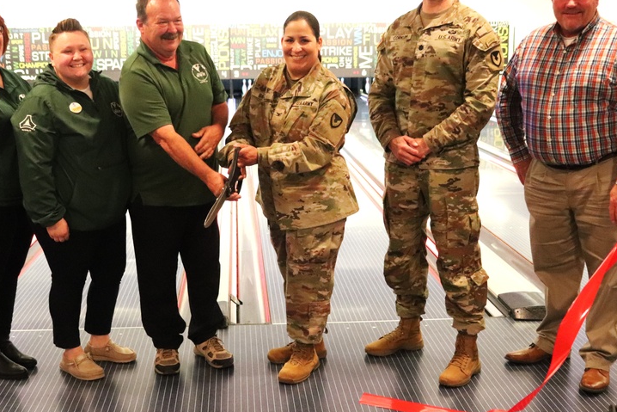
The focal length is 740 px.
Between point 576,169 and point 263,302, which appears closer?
point 576,169

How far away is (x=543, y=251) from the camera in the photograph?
306 cm

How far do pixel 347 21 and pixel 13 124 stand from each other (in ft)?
39.5

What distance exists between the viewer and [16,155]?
284cm

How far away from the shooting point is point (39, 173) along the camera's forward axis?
2725 mm

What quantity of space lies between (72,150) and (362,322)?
1.62 m

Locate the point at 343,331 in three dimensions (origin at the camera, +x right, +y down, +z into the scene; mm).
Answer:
(164, 593, 3503)

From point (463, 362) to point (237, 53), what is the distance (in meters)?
12.1

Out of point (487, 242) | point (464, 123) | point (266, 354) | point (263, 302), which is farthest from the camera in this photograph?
point (487, 242)

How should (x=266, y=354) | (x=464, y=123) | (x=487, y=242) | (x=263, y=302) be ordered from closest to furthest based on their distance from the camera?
(x=464, y=123), (x=266, y=354), (x=263, y=302), (x=487, y=242)

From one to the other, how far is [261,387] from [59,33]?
1564mm

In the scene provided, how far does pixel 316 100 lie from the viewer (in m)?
2.79

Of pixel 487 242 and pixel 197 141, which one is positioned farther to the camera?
pixel 487 242

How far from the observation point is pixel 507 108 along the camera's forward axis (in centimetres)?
310

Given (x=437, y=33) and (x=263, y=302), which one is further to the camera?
(x=263, y=302)

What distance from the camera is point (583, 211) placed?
2873mm

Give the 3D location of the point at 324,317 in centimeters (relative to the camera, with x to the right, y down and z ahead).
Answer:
(6, 45, 297)

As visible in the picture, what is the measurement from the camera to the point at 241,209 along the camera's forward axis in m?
6.33

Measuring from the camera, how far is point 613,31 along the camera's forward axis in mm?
2757

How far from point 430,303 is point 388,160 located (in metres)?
1.16

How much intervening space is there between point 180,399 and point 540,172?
167cm

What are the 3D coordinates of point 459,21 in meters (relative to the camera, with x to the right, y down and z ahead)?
(0.56, -0.68, 2.77)

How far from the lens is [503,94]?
10.2ft
